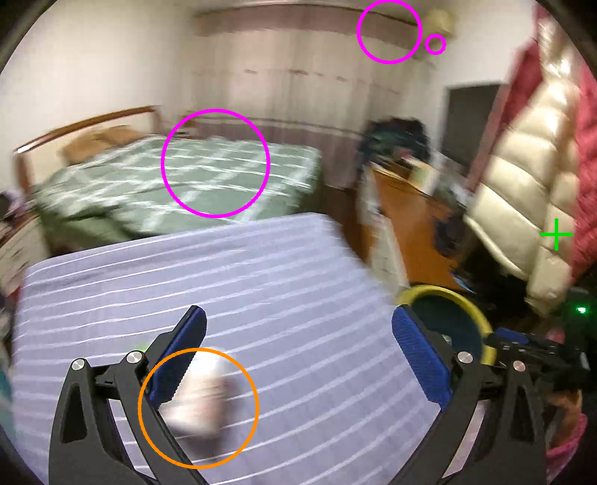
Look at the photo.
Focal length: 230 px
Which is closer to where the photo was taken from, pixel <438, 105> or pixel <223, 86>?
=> pixel <438, 105>
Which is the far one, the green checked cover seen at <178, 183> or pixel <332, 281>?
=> green checked cover seen at <178, 183>
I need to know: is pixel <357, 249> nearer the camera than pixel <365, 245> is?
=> nope
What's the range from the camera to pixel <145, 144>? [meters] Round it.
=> 1.7
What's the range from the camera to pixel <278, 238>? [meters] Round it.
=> 0.4
